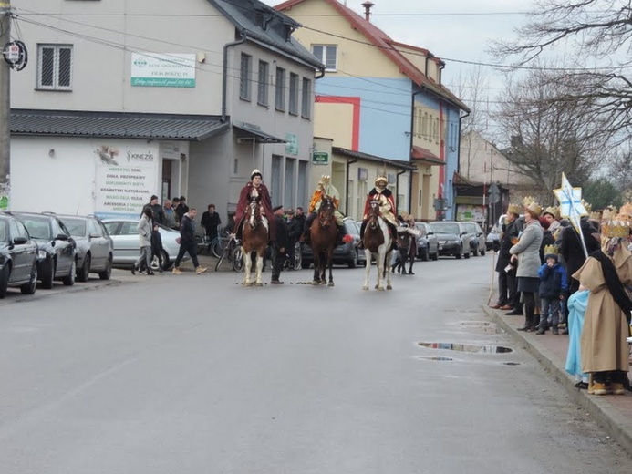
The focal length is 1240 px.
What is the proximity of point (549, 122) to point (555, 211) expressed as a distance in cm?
991

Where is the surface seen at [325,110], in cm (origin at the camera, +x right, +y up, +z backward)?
(50, 696, -6812)

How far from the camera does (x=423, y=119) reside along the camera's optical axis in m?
73.9

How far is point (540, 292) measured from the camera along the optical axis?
677 inches

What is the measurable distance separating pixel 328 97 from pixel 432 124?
10.9 m

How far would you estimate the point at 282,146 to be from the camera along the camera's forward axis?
160 feet

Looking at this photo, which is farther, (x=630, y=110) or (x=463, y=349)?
(x=630, y=110)

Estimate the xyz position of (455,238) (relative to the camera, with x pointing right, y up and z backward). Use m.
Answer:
(6.15, -0.06, -54.47)

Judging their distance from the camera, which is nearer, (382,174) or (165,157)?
(165,157)

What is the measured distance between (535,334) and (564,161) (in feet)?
101

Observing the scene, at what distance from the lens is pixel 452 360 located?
48.6ft

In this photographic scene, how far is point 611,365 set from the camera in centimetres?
1145

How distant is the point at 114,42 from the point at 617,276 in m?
32.5

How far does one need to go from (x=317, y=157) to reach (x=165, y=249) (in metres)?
19.1

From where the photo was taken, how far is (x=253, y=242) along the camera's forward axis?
27.3 m

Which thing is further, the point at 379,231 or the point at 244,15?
the point at 244,15

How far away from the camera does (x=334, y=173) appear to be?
2242 inches

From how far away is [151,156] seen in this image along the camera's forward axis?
3822 cm

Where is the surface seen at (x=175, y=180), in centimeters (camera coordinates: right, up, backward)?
(-455, 185, -4003)

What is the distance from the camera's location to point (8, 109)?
1015 inches

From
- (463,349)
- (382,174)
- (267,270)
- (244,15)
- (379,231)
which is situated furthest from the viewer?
(382,174)

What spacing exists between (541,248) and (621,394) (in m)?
7.47

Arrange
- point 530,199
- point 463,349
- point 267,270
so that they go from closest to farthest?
1. point 463,349
2. point 530,199
3. point 267,270
